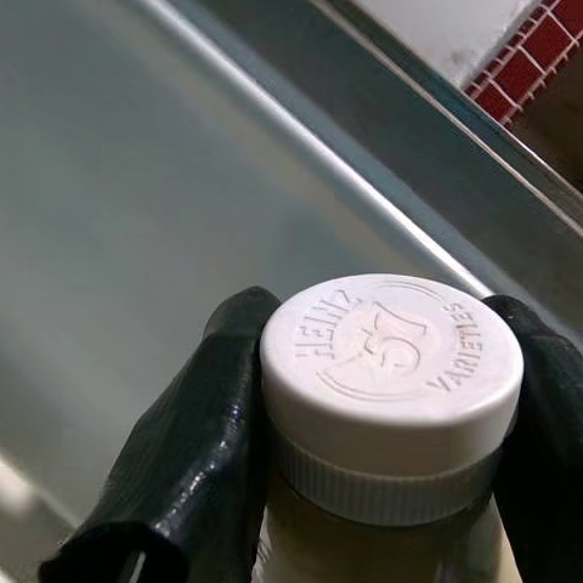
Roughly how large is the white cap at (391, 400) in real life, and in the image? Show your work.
True size ≈ 3.3 cm
Opposite edges: (266, 400), (516, 400)
Apparent size = 516 - 266 = 250 px
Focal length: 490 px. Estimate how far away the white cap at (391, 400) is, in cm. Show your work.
Depth = focal length * true size / apparent size = 490 * 3.3 / 250 = 6.5 cm
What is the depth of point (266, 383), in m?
0.07
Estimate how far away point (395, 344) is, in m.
0.07
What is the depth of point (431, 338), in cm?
7.1
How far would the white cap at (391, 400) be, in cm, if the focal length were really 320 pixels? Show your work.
Depth = focal length * true size / apparent size = 320 * 3.3 / 250 = 4.2 cm
